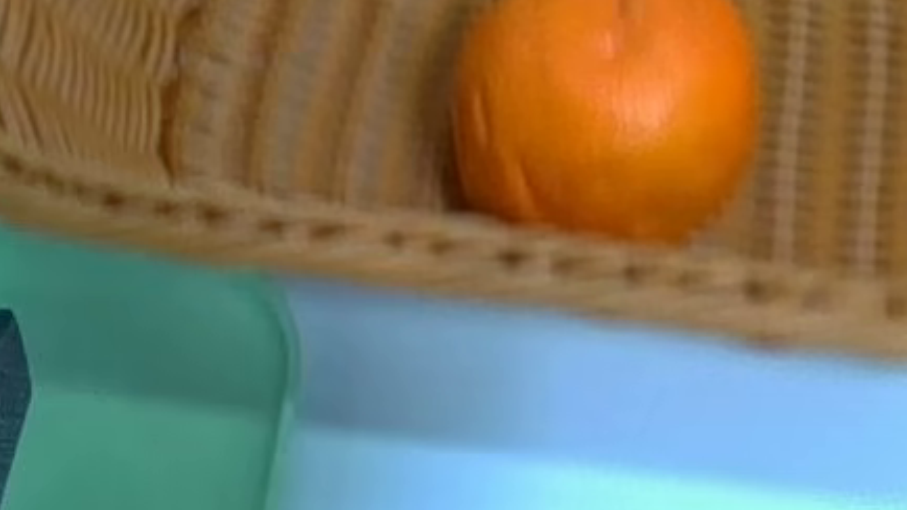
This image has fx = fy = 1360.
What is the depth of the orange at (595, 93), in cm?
31.5
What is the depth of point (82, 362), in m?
0.356
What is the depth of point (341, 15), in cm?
38.9
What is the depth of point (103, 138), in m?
0.343
